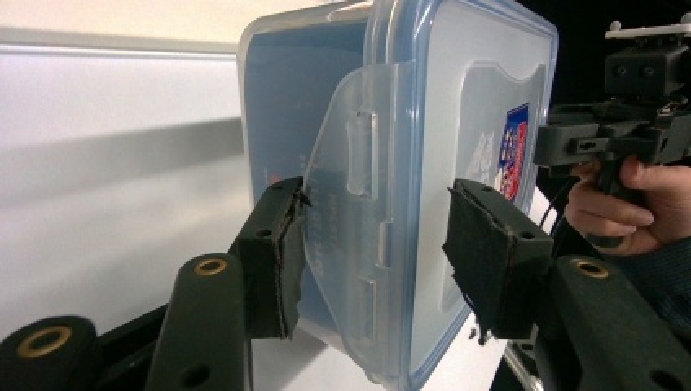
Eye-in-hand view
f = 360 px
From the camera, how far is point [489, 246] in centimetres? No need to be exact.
8

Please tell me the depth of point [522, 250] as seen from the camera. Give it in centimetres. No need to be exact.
7

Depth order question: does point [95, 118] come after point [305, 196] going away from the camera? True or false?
true

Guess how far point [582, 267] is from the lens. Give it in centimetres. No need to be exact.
7

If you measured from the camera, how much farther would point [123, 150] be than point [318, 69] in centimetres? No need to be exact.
7

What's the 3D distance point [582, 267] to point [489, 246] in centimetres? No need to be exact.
2

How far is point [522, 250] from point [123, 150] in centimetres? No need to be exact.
18

